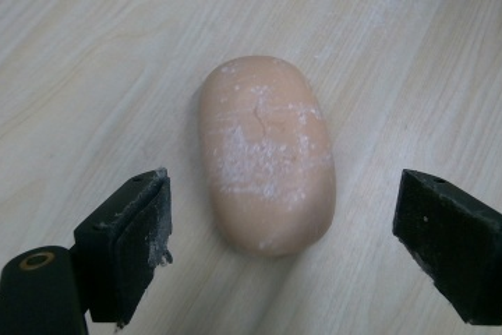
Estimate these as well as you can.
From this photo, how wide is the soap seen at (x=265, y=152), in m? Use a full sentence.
Width-wise, the soap seen at (x=265, y=152) comes in at 0.056 meters.
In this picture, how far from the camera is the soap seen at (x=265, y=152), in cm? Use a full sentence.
The soap seen at (x=265, y=152) is at a depth of 12.7 centimeters.
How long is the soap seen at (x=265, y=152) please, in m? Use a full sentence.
Judging from the image, the soap seen at (x=265, y=152) is about 0.092 meters long.
